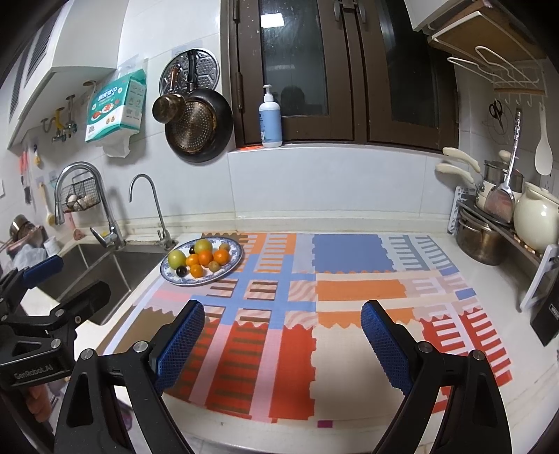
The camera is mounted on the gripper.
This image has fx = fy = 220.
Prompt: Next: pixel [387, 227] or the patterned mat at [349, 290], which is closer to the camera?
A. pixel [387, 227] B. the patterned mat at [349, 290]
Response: B

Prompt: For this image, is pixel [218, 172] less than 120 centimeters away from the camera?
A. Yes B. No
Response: A

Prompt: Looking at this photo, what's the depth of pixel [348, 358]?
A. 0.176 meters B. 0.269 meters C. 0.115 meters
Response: B

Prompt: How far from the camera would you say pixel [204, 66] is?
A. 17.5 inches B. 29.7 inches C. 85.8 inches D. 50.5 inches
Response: A

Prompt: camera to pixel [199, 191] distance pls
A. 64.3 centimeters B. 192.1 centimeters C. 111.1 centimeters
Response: A

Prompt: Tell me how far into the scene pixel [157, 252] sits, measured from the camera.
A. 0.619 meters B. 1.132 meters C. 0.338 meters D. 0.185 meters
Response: A

